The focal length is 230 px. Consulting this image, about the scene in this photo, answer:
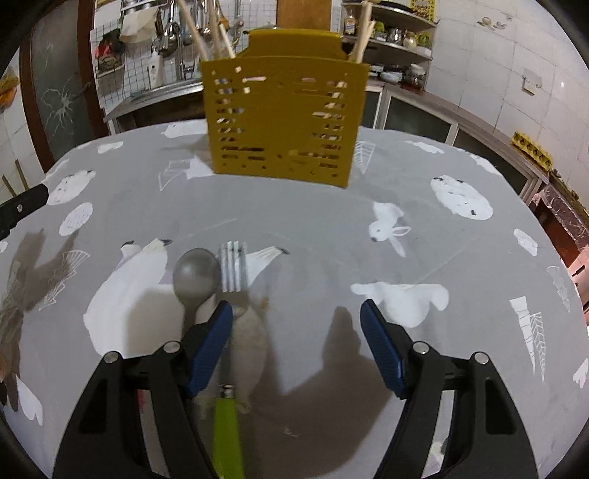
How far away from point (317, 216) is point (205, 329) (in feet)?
0.463

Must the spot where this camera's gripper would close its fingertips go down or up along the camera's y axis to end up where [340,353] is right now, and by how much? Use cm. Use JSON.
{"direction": "down", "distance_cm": 2.9}

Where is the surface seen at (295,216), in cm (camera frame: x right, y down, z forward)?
(0.0, -2.2, 19.6)

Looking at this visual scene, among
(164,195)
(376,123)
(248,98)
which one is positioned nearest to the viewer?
(248,98)

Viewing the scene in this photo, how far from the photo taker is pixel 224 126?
19.9 centimetres

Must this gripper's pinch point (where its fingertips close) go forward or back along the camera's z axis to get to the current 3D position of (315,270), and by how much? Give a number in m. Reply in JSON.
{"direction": "forward", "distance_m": 0.030}

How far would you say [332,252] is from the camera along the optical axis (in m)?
0.171

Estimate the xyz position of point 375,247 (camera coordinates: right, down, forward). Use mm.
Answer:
(65, 5, 177)

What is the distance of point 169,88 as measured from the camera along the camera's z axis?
795 millimetres

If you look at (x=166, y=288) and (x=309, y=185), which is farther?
(x=309, y=185)

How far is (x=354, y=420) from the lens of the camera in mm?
92

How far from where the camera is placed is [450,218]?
207 millimetres

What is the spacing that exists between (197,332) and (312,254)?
107 mm

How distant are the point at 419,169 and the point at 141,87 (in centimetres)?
154.6

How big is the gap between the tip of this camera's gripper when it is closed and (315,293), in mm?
22

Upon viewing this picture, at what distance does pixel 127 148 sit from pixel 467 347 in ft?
1.695

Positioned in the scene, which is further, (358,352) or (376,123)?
(376,123)

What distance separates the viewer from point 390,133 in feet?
1.121

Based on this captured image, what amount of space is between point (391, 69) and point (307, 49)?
187.8cm

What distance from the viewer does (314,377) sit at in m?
0.110

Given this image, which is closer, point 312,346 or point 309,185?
point 312,346

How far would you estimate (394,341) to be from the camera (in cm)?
7.7

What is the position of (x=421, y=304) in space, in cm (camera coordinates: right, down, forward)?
(9.1, 4.5, 14.2)

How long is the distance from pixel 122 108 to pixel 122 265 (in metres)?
0.947

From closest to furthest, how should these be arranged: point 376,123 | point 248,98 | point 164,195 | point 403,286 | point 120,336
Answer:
point 120,336
point 403,286
point 248,98
point 164,195
point 376,123

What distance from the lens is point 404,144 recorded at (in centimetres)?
31.8

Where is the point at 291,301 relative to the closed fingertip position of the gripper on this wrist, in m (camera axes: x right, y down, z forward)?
(-0.004, 0.001, 0.013)
